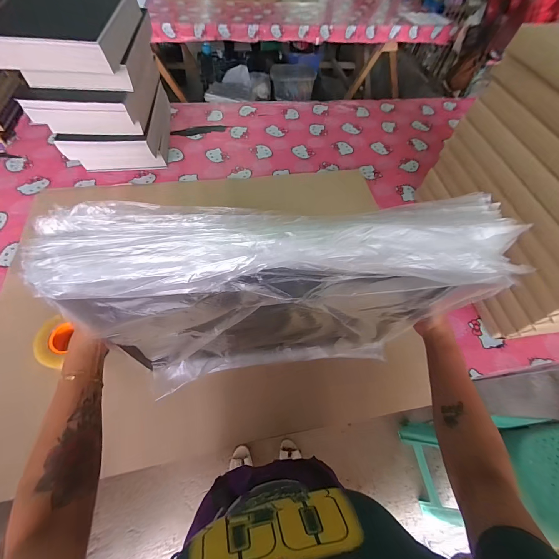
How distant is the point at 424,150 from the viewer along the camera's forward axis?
1107 mm

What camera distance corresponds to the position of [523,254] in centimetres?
58.4

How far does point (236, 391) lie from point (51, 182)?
89.2cm

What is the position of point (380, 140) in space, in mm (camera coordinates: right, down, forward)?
(421, -581, 1134)

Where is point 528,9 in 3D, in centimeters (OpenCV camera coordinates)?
(119.4, -129.5, 130.2)

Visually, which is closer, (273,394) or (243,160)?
(273,394)

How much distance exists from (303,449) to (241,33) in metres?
2.46

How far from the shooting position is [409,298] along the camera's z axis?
418 millimetres

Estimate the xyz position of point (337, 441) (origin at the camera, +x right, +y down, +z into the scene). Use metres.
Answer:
(0.291, 0.815, 1.369)

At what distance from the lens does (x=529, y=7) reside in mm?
1291

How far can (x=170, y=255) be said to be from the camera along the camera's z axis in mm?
269

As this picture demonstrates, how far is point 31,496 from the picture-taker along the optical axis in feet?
0.98

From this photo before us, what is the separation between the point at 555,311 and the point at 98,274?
2.582 feet

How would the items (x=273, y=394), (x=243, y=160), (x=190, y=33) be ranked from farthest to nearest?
(x=190, y=33) → (x=243, y=160) → (x=273, y=394)

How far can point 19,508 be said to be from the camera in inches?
11.49

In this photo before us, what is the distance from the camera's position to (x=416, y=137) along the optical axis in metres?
1.18

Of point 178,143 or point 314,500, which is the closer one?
point 314,500

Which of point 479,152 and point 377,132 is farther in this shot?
point 377,132

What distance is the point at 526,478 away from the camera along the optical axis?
0.85 m

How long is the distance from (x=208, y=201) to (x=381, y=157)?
712 mm

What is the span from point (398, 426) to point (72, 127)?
185.3cm

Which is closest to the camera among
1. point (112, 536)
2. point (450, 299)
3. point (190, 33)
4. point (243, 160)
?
point (450, 299)

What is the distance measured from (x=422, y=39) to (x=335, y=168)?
1872 millimetres
